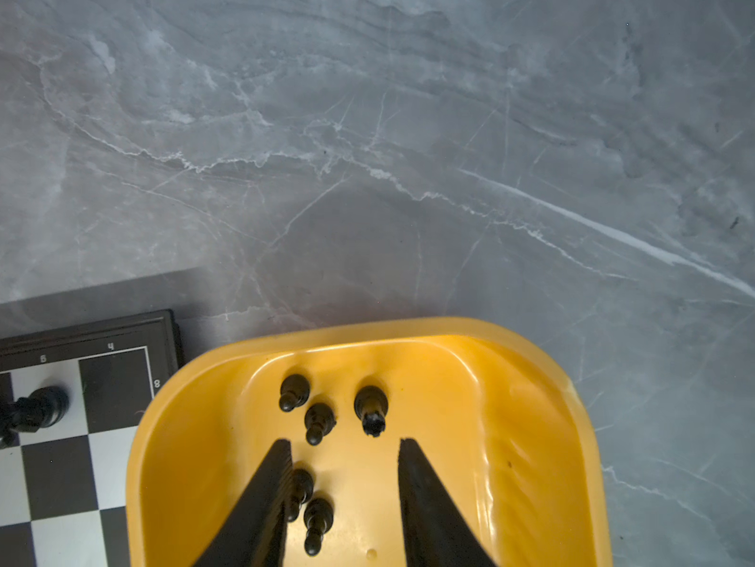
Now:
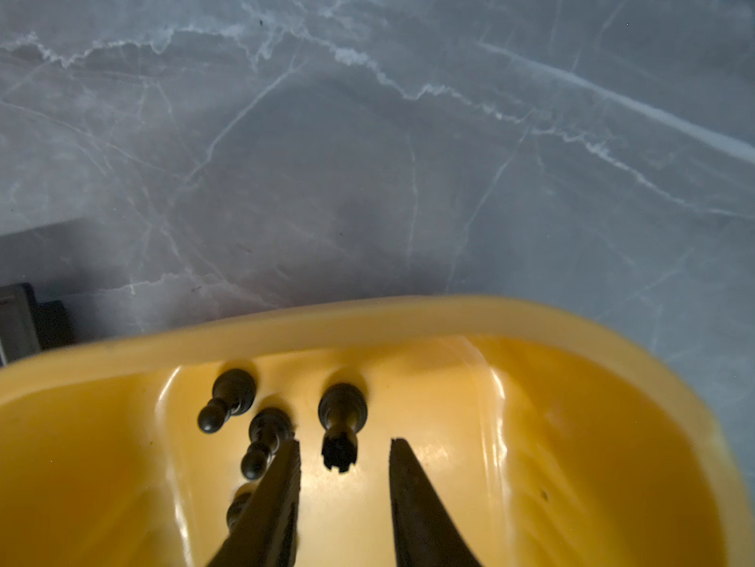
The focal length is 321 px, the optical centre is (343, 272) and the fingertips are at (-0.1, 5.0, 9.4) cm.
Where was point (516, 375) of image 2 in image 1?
[489, 380]
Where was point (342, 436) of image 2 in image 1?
[375, 412]
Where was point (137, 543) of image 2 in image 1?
[219, 504]
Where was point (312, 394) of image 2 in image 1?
[349, 394]
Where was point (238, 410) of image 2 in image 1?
[299, 402]
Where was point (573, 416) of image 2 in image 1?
[522, 404]
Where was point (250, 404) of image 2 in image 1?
[305, 400]
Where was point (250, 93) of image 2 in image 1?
[316, 193]
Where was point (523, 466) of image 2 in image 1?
[495, 446]
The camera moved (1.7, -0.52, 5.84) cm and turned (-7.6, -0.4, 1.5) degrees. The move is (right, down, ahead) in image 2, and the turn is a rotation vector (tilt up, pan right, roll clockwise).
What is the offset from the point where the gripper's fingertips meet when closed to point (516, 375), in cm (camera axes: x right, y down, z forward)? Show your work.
Match in image 1: (489, 380)
Lens distortion: small
Without the rotation = (489, 380) rotated by (7.6, 0.4, -1.5) degrees = (489, 331)
Disparity in y = 331 - 375 = -44 px
Pixels from centre = 331 - 272 = 59 px
Depth = (focal length * move down - pixels from centre * move ahead) / disparity = (321 * (-0.52) - 59 * 5.84) / (-44) = (-166.92 - 344.56) / (-44) = -511.48 / (-44) = 11.6 cm
Right of the camera ~ 6.3 cm
Down from the camera ~ 3.5 cm
Offset = (right, down, depth) - fingertips = (6.3, 3.5, 11.6) - (-0.1, 5.0, 9.4) = (6.4, -1.5, 2.2) cm
If I closed now, would that point be between the fingertips? no
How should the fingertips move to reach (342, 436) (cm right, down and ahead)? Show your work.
Match in image 1: (375, 412)
Lens distortion: small
Without the rotation = (375, 412) rotated by (7.6, 0.4, -1.5) degrees = (379, 363)
Disparity in y = 363 - 436 = -73 px
Pixels from centre = 363 - 272 = 91 px
Depth = (focal length * move down - pixels from centre * move ahead) / disparity = (321 * (-0.52) - 91 * 5.84) / (-73) = (-166.92 - 531.44) / (-73) = -698.36 / (-73) = 9.6 cm
Right of the camera ~ 0.0 cm
Down from the camera ~ 4.6 cm
Offset = (right, down, depth) - fingertips = (0.0, 4.6, 9.6) - (-0.1, 5.0, 9.4) = (0.1, -0.4, 0.2) cm
If I closed now, would that point be between the fingertips? yes
